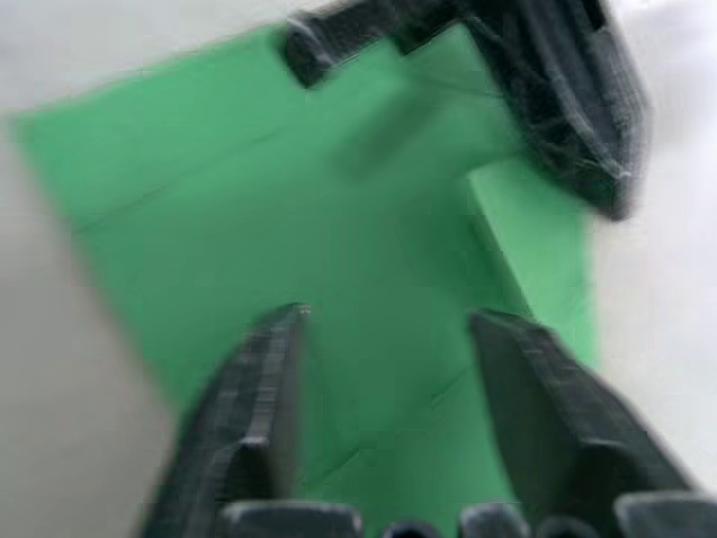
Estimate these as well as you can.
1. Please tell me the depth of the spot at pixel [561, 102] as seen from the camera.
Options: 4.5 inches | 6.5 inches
4.5 inches
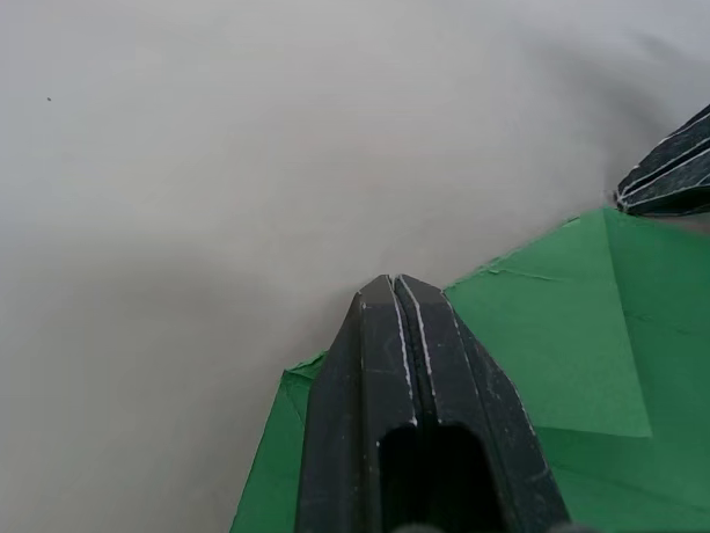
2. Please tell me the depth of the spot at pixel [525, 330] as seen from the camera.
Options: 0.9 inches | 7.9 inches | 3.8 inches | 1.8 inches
3.8 inches
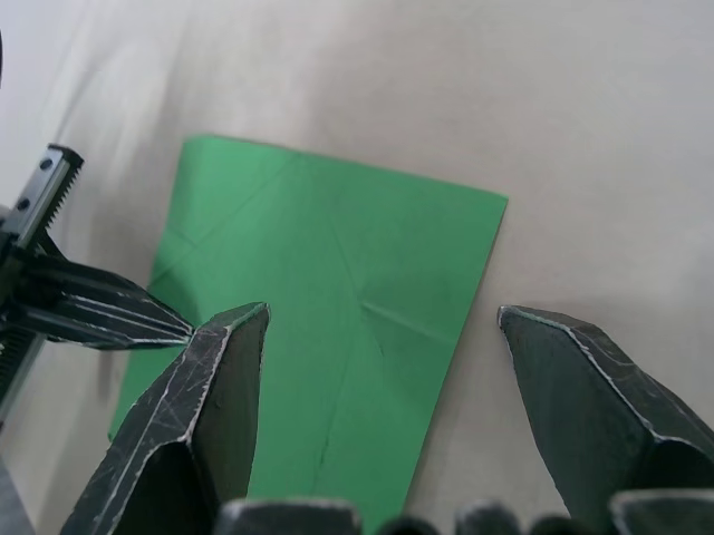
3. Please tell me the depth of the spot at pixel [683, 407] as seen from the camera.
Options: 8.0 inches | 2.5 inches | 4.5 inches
2.5 inches
